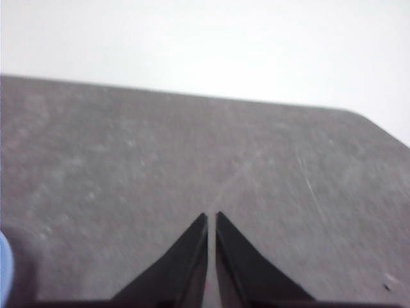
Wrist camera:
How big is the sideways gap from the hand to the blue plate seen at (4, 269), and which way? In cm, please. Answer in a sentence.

The lateral offset of the blue plate seen at (4, 269) from the gripper fingertips is 15.5 centimetres to the left.

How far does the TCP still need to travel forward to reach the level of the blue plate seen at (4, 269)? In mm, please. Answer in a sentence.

The remaining forward travel before the fingers are even with the blue plate seen at (4, 269) is 66 millimetres.

